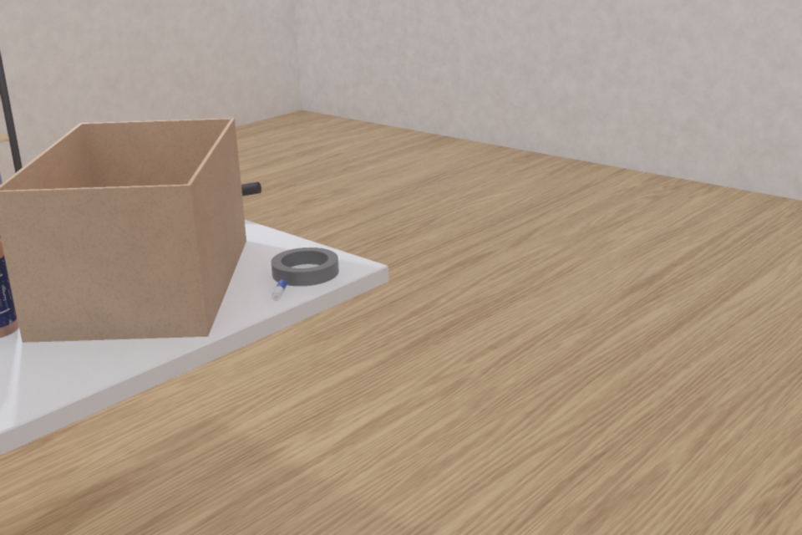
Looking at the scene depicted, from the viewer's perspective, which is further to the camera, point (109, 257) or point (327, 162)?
point (327, 162)

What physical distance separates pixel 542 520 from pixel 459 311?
45.84 inches

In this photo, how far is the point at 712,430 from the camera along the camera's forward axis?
2520 millimetres

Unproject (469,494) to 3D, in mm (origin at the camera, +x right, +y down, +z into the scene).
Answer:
(165, 550, 2290)

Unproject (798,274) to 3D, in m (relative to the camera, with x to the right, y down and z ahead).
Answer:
(1.458, 0.026, 3.467)

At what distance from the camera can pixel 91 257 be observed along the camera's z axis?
1.27 m

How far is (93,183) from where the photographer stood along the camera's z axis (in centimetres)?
162.1

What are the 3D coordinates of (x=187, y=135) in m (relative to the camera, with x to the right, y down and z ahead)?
(-0.360, -0.222, 1.591)

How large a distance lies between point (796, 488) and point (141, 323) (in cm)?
168.8

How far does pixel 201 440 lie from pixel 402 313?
0.95 metres

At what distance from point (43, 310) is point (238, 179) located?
1.404 ft

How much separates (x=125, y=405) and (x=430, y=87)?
3.24 m

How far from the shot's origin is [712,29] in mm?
4273

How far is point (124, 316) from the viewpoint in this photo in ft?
4.28

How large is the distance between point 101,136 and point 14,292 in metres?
0.40

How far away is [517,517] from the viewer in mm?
2200

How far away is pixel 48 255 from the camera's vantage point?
1269 mm

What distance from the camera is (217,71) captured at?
18.593ft

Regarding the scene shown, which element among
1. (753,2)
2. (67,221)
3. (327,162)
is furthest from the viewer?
(327,162)

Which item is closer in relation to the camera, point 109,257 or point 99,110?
point 109,257

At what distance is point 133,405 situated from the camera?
2.73 m

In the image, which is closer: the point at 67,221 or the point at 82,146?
the point at 67,221

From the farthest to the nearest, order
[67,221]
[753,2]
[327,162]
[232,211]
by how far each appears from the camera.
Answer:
[327,162] → [753,2] → [232,211] → [67,221]
